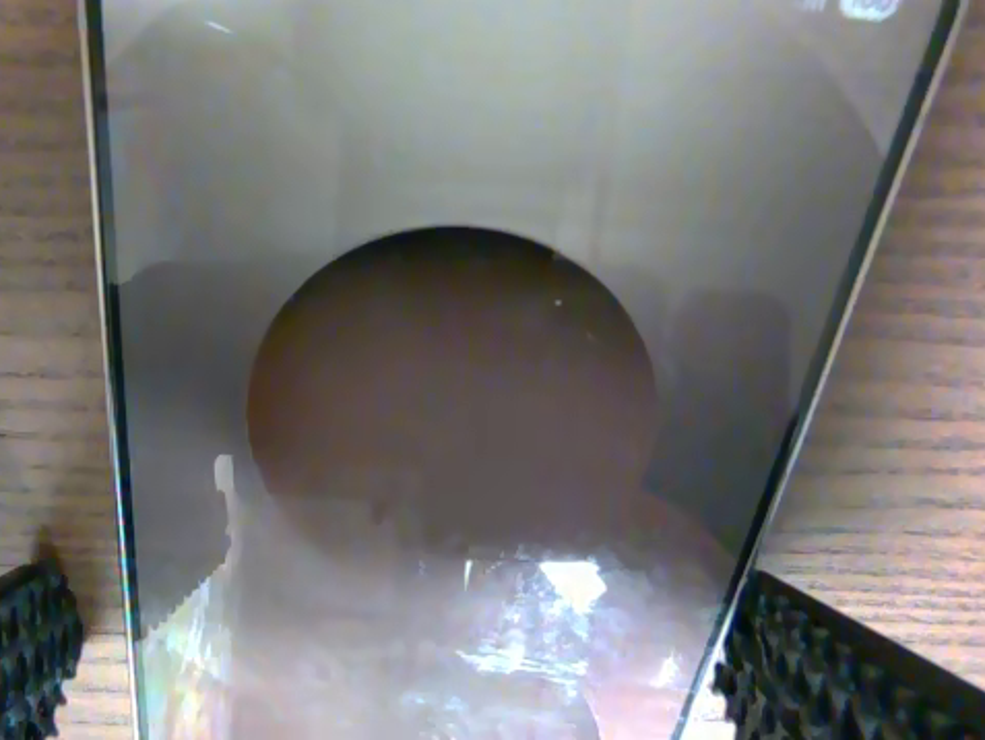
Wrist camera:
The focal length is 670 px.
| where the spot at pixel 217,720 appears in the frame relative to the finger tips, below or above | below |
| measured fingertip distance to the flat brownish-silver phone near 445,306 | 45 mm |
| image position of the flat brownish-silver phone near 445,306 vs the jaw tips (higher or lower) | higher |
